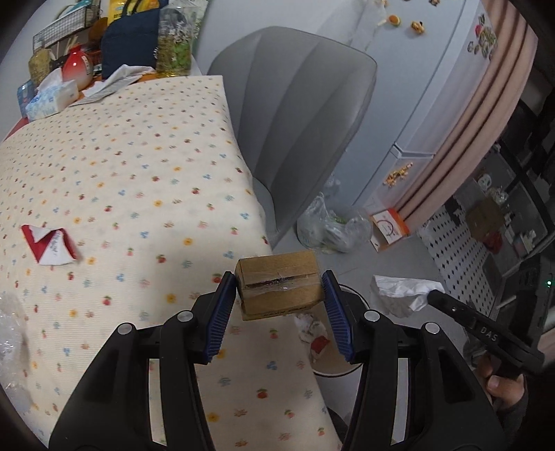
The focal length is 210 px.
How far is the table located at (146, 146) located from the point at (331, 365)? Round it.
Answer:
The actual distance between the table located at (146, 146) and the point at (331, 365) is close to 64 cm.
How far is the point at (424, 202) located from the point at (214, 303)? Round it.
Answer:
The actual distance between the point at (424, 202) and the point at (214, 303) is close to 139 cm.
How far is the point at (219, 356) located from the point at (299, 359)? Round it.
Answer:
The actual distance between the point at (219, 356) and the point at (299, 359) is close to 6 cm.
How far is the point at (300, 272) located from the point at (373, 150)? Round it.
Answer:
The actual distance between the point at (300, 272) and the point at (373, 150) is close to 96 cm.
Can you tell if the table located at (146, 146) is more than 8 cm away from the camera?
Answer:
yep
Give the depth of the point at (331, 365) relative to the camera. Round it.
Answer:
The z-distance from the camera to the point at (331, 365) is 49 cm.
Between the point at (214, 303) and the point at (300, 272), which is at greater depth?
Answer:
Of the point at (214, 303) and the point at (300, 272), the more remote from the camera is the point at (300, 272).
